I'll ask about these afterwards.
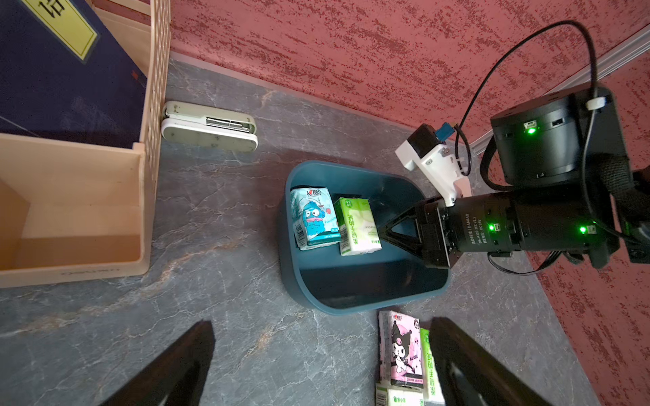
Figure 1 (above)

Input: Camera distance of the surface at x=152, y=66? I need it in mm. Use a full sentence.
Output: The surface at x=152, y=66 sits 192 mm from the camera.
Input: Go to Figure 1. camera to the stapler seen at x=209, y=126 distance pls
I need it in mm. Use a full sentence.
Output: The depth of the stapler seen at x=209, y=126 is 269 mm.
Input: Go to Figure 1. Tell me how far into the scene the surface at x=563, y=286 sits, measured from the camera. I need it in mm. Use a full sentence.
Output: The distance between the lens and the surface at x=563, y=286 is 591 mm.
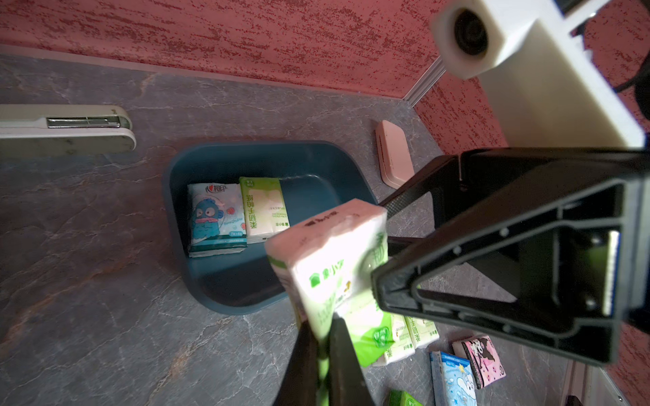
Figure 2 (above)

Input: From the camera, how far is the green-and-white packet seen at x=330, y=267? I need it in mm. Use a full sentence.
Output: The estimated depth of the green-and-white packet seen at x=330, y=267 from the camera is 83 mm.
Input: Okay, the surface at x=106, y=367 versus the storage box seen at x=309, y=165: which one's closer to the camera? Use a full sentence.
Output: Comparing the surface at x=106, y=367 with the storage box seen at x=309, y=165, the nearer to the camera is the surface at x=106, y=367.
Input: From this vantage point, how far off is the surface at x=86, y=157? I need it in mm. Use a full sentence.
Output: The camera sees the surface at x=86, y=157 at a depth of 236 mm.
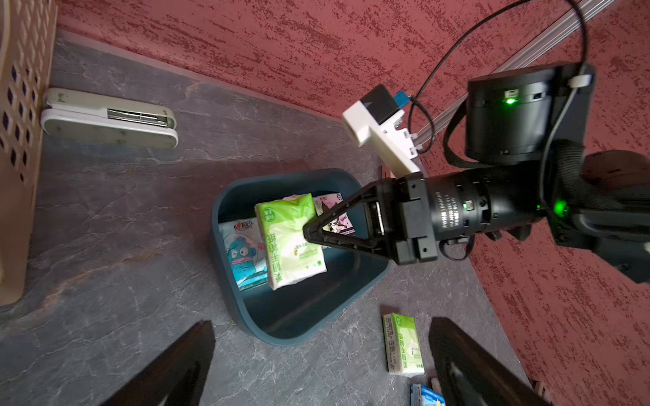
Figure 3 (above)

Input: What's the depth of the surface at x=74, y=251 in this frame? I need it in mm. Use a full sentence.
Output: Seen from the camera, the surface at x=74, y=251 lies at a depth of 194 mm.
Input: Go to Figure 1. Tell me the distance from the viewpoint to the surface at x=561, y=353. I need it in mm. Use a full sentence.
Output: Seen from the camera, the surface at x=561, y=353 lies at a depth of 498 mm.
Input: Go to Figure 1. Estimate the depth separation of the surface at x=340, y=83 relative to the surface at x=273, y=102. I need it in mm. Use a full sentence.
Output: Compared with the surface at x=273, y=102, the surface at x=340, y=83 is farther from the lens by 82 mm.
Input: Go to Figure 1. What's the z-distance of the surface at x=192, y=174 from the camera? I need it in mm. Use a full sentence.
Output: In camera coordinates, the surface at x=192, y=174 has a depth of 265 mm.
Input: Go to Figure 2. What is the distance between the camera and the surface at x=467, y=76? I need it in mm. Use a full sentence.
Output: The estimated depth of the surface at x=467, y=76 from the camera is 105 mm.
